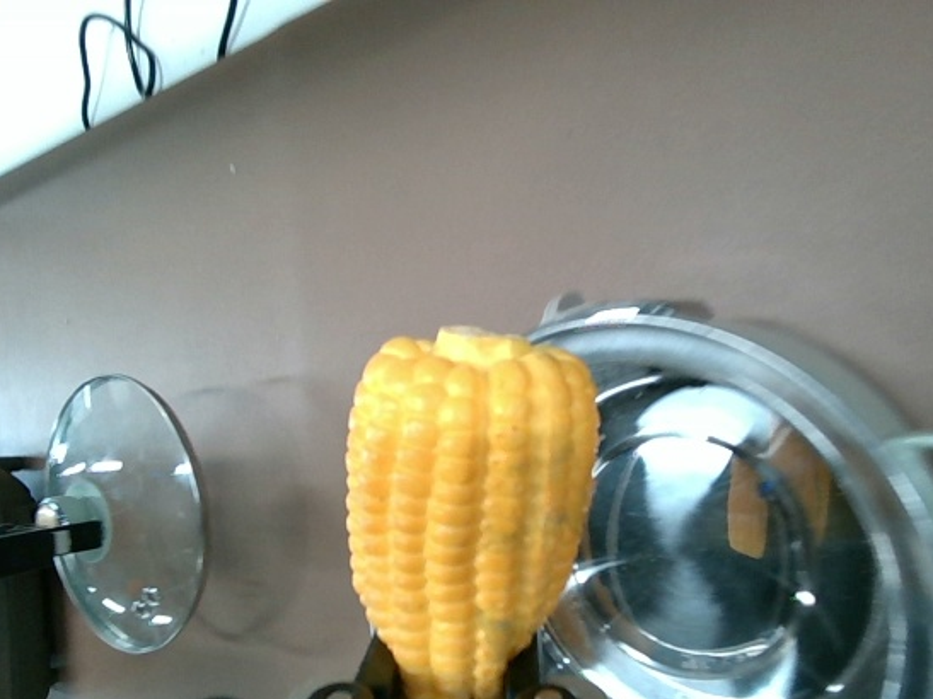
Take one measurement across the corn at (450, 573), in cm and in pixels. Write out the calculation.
Actual span: about 4.2 cm
Edge pixels: (351, 567), (565, 581)
Apparent span = sqrt((565 - 351)^2 + (581 - 567)^2) = 214 px
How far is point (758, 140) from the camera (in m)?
0.360
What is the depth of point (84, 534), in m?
0.529
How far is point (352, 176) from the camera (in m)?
0.517
